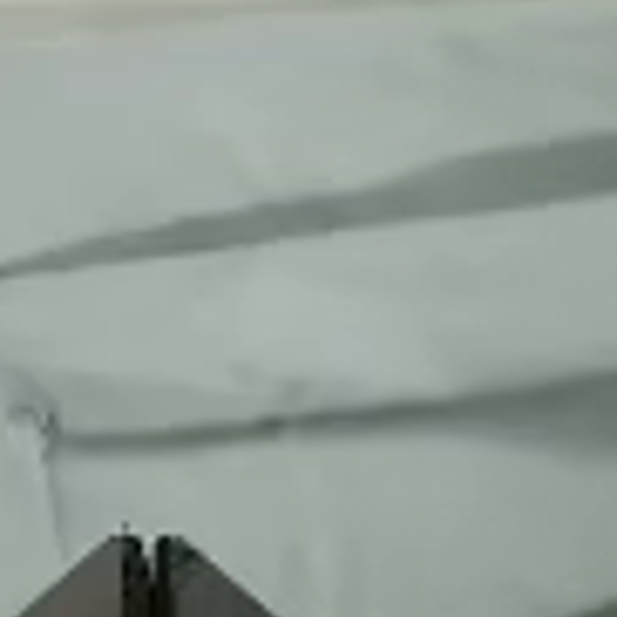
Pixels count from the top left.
Let me know the depth of the surface at (44,145).
approximately 36.9 cm
Let me know the depth of the surface at (518,91).
approximately 46.6 cm
Let me know the depth of the surface at (532,518).
approximately 45.2 cm
Let me know the depth of the surface at (539,64).
approximately 47.3 cm
